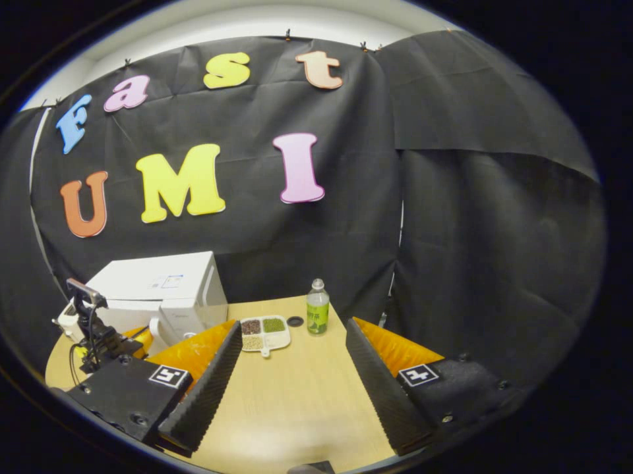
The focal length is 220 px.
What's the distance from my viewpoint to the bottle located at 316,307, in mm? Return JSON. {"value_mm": 523}
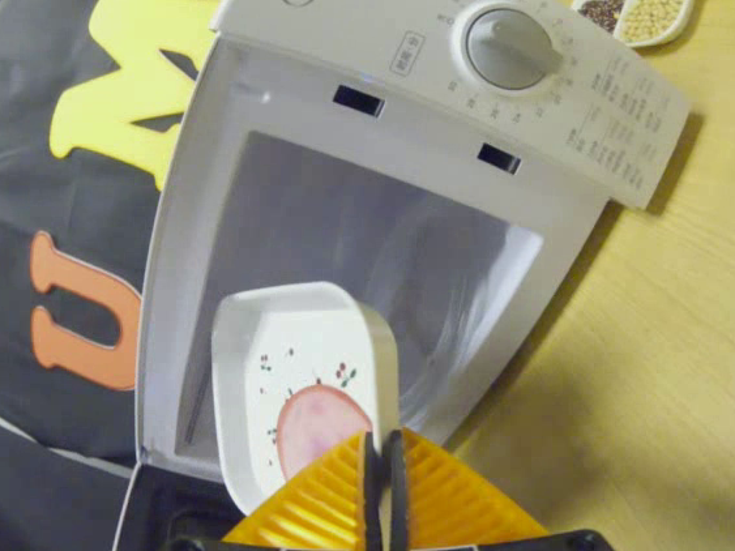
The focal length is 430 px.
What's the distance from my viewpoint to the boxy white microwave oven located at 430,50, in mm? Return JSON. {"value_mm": 138}
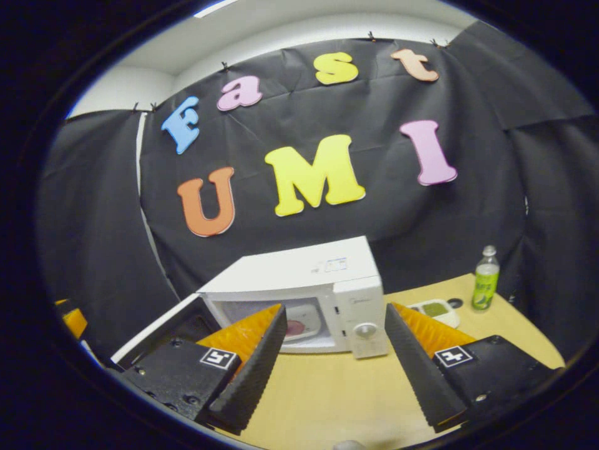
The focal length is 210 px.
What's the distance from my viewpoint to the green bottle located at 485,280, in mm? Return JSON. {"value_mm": 297}
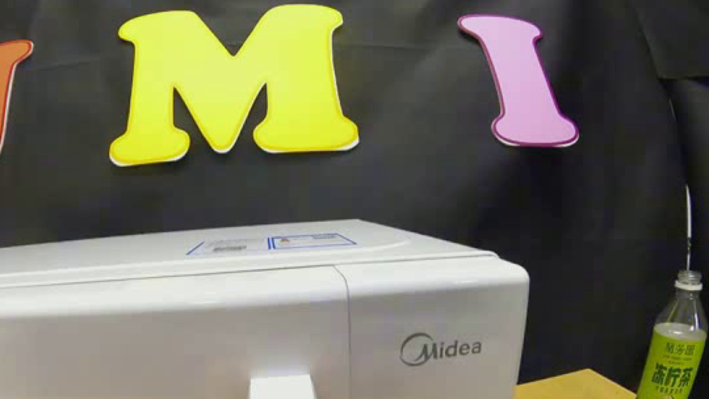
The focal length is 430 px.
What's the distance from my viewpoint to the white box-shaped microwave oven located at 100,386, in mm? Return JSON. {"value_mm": 102}
